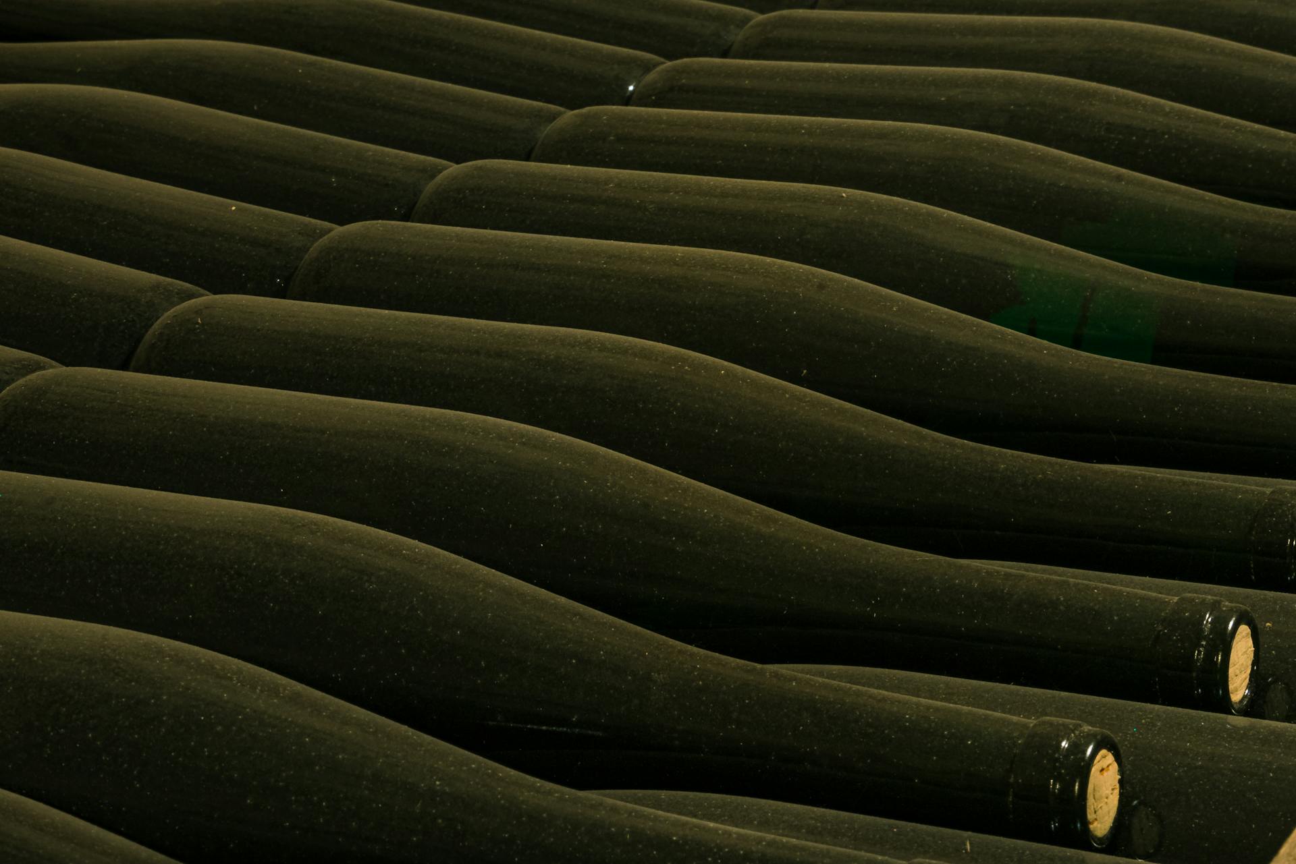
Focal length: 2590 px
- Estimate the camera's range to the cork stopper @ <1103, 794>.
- approx. 55.6 centimetres
